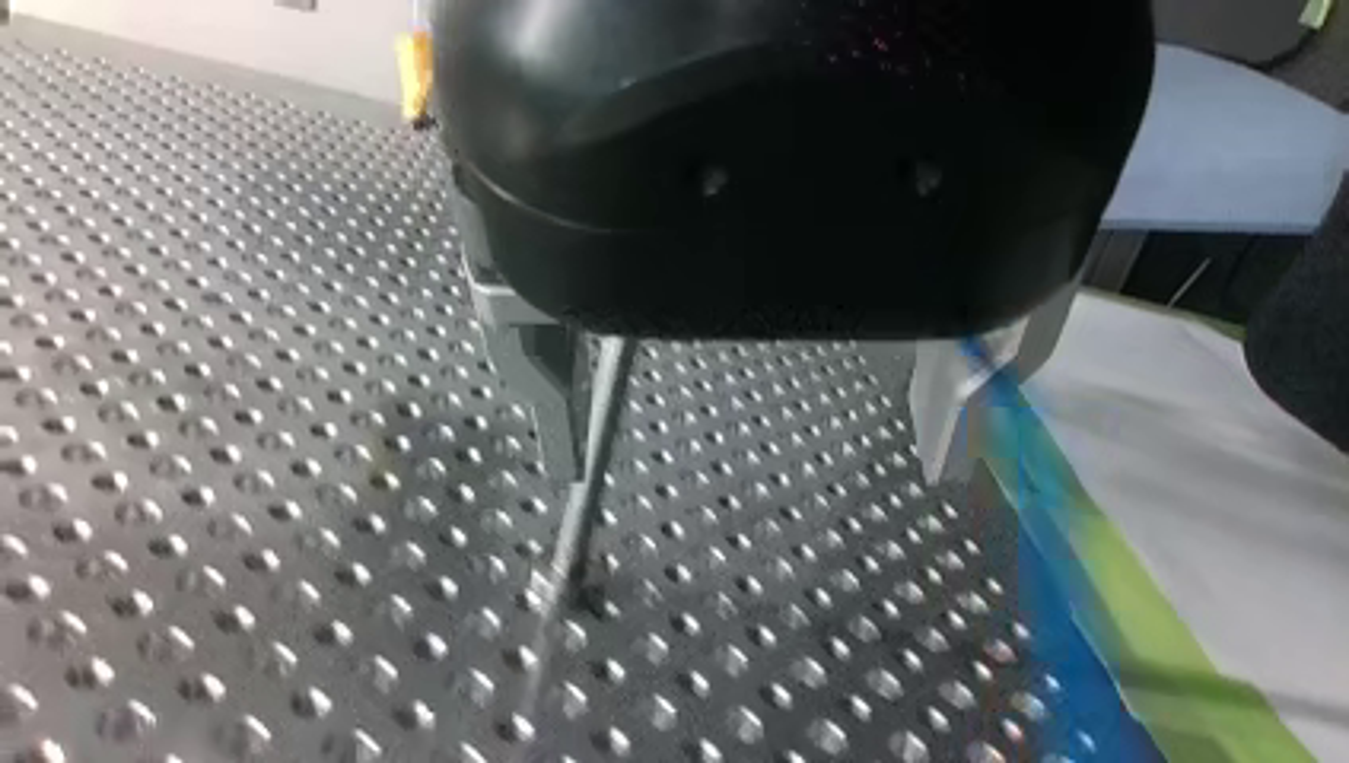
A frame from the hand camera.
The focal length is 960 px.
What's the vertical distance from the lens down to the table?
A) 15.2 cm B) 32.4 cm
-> A
